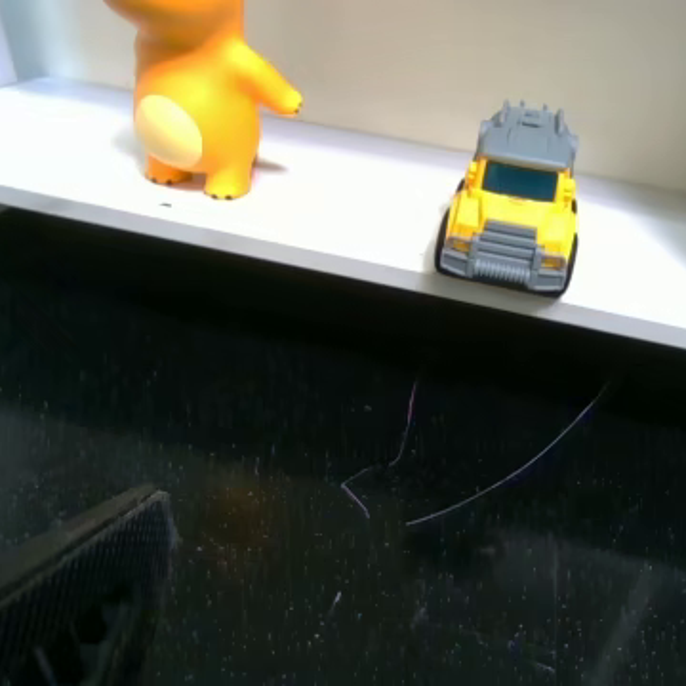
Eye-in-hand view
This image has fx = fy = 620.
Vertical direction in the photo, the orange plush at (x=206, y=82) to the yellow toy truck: down.
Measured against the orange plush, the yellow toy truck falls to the right in the image.
